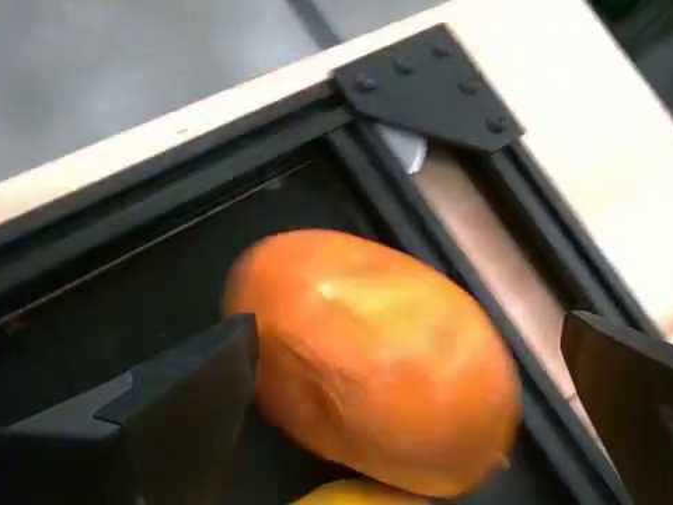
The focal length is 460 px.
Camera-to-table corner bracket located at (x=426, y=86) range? ~19.5 centimetres
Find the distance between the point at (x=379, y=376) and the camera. ~10.4 centimetres
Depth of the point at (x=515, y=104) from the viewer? ~21.3 centimetres
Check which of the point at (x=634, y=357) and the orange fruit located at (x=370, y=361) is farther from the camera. The orange fruit located at (x=370, y=361)
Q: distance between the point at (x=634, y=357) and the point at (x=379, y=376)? ~5.2 centimetres
